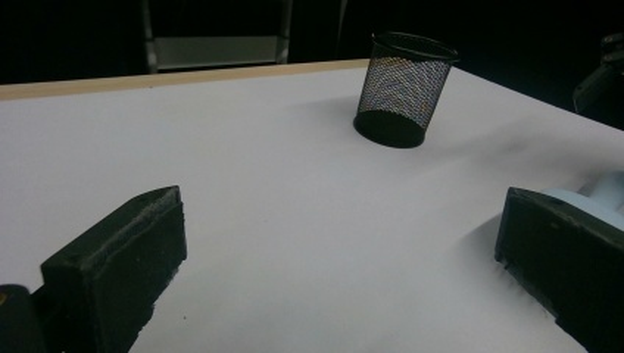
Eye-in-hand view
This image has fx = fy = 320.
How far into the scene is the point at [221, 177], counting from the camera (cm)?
25.6cm

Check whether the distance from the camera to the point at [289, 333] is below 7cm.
no

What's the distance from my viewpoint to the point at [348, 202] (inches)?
10.0in

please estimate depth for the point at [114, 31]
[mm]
1110mm

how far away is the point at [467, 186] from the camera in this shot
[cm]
30.0cm

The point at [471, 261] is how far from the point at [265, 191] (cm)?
15.7cm

